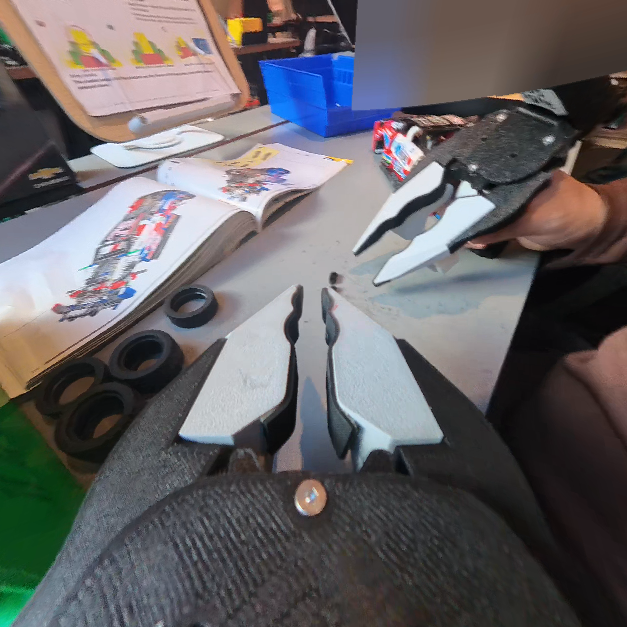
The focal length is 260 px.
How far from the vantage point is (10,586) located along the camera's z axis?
6.1 centimetres

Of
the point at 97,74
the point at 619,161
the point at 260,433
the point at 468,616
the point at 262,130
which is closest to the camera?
the point at 468,616

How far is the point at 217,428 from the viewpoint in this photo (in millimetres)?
66

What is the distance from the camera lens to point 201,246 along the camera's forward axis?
0.263 meters

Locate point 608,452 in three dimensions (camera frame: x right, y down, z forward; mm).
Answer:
(181, 85, 161)

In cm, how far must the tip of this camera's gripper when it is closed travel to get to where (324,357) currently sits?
7.4

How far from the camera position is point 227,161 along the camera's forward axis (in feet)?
1.540

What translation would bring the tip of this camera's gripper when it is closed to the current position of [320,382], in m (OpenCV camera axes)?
(0.005, 0.066, 0.040)

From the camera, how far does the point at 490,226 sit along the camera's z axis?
0.187 meters

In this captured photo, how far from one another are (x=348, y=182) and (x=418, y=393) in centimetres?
41.0

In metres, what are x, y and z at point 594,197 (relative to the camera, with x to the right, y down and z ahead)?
(0.228, -0.094, 0.213)

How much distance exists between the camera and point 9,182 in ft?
1.249

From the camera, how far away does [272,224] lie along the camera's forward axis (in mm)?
338

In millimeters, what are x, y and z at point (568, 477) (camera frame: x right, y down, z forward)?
(170, 109, 175)

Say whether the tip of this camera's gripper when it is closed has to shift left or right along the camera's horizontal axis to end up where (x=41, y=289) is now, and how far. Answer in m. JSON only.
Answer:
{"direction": "left", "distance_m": 0.256}

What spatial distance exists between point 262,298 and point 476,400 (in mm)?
190

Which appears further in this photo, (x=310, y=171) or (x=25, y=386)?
(x=310, y=171)

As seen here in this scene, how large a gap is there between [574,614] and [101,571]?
0.073m

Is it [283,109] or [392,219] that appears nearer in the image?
[392,219]

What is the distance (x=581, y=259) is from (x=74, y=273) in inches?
19.61

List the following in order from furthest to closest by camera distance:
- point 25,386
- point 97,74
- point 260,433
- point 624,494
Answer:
point 97,74 → point 25,386 → point 624,494 → point 260,433

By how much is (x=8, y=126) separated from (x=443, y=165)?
1.819ft

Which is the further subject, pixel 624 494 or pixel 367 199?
pixel 367 199

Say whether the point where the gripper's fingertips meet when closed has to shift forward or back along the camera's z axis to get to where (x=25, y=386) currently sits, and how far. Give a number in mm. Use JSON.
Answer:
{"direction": "forward", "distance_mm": 31}

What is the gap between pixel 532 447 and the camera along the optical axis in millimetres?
208

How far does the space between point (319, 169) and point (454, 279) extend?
1.022ft

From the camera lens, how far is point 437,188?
0.221 metres
